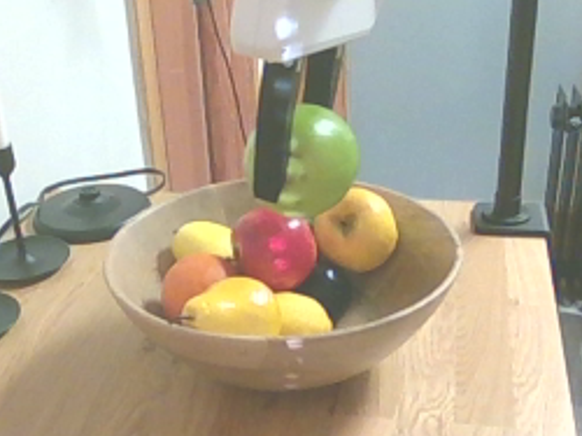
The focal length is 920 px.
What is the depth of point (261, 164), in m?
0.646
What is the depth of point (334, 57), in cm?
67.0
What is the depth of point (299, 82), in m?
0.614
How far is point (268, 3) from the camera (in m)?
0.543
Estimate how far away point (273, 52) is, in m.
0.599
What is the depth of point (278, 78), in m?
0.609
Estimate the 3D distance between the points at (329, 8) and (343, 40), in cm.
7.2
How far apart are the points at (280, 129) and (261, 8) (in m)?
0.101
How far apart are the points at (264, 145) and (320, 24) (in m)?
0.090
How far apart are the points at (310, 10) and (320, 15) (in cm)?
2.0
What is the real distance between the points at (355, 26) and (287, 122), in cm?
10.6
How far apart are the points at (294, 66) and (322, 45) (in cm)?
8.2
